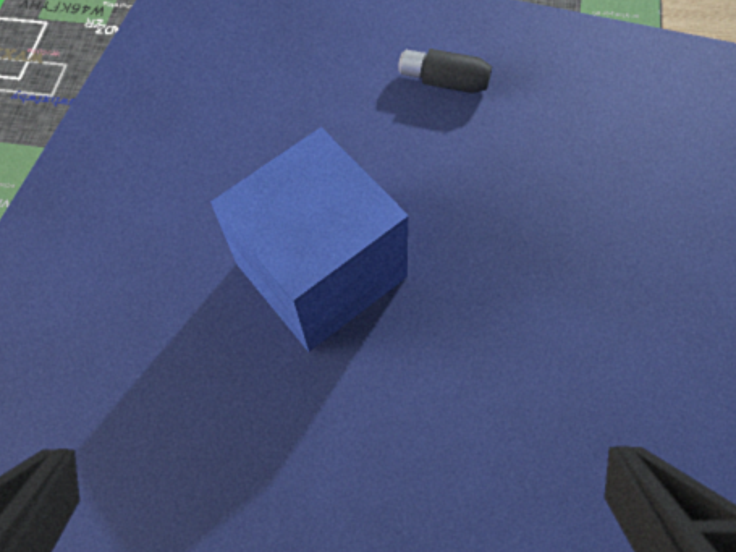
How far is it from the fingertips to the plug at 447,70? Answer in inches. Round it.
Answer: 12 inches
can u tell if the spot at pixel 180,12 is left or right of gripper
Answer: Left
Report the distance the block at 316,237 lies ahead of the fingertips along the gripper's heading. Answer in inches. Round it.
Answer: 8 inches
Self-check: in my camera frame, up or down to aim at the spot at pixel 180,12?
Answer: Up
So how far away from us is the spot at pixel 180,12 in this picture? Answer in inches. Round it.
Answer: 18 inches
